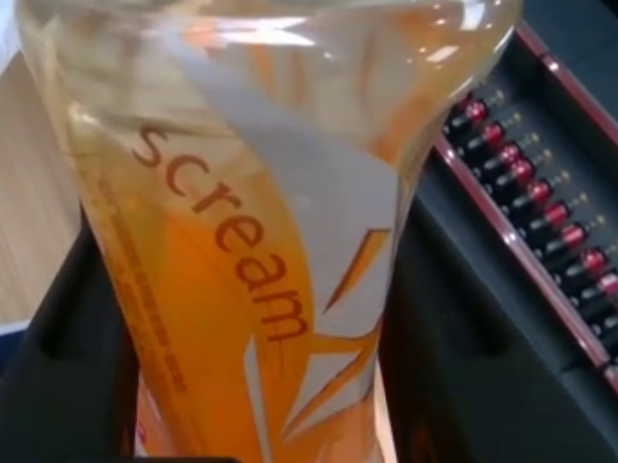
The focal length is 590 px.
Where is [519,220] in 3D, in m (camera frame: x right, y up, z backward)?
(0.649, 0.034, -1.983)

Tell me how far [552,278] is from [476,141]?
0.49 meters

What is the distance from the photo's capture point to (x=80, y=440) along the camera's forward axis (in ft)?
0.21

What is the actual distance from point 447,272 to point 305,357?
0.091ft

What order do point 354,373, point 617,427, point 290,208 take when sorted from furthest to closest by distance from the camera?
point 617,427 > point 354,373 > point 290,208

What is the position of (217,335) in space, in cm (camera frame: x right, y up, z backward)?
(-1.3, -1.4, -7.9)

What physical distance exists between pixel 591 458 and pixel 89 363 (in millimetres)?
60

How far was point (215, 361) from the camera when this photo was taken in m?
0.08

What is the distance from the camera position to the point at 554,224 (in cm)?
198.3

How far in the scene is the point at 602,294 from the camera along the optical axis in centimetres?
192.7

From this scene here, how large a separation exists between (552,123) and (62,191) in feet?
6.57

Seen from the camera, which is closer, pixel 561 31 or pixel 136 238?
pixel 136 238

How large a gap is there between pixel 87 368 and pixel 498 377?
5.3 cm

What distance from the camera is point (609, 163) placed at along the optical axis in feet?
6.62

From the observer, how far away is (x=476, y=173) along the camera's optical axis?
202.3 centimetres

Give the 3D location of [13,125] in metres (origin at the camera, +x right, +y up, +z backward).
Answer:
(-0.187, 0.067, -0.344)

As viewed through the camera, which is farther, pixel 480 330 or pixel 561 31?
pixel 561 31

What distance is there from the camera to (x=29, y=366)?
7.2 centimetres

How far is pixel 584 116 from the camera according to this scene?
2027mm

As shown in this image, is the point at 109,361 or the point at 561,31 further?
the point at 561,31

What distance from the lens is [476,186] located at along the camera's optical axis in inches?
75.12

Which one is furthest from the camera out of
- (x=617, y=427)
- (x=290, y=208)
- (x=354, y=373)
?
(x=617, y=427)

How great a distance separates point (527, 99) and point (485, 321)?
218.5 cm
